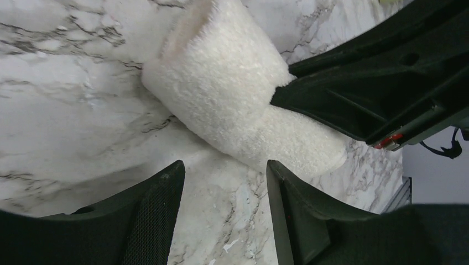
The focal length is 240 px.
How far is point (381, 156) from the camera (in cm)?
51.6
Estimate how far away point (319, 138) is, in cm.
18.0
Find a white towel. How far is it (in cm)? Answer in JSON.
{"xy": [217, 71], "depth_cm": 11.8}
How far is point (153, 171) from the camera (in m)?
0.162
